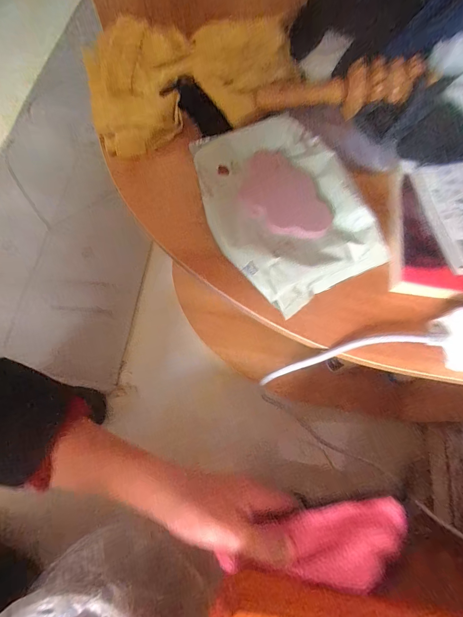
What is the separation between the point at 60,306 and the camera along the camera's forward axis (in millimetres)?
790

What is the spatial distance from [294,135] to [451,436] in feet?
1.987

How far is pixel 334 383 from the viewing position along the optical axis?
0.674 metres

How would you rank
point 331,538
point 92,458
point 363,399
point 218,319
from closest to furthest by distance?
point 331,538 < point 92,458 < point 363,399 < point 218,319

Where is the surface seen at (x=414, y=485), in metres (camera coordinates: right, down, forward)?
(0.352, 0.341, 0.582)

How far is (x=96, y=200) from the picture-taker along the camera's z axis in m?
0.939

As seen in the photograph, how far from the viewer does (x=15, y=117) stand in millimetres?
1159

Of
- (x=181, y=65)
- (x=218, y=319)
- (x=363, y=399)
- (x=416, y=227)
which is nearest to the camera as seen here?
(x=416, y=227)

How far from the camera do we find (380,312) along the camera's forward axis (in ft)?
0.958

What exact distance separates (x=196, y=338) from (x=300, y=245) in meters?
0.517

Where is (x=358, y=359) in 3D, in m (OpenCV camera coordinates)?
(0.117, 0.047, 0.279)

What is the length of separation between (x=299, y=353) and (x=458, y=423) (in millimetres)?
321

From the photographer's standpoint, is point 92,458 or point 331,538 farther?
point 92,458

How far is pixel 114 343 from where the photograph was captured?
2.589 ft

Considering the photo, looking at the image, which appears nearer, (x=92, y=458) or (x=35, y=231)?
(x=92, y=458)

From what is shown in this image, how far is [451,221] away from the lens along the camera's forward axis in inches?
11.81

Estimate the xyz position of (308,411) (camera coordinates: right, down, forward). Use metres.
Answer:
(0.177, 0.235, 0.692)

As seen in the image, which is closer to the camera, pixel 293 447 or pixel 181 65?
pixel 181 65

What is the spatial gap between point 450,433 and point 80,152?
4.426 ft

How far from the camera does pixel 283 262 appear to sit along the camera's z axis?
0.864ft

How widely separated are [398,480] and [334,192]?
594 millimetres

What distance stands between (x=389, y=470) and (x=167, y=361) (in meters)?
0.524

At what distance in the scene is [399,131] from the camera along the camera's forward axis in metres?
0.320
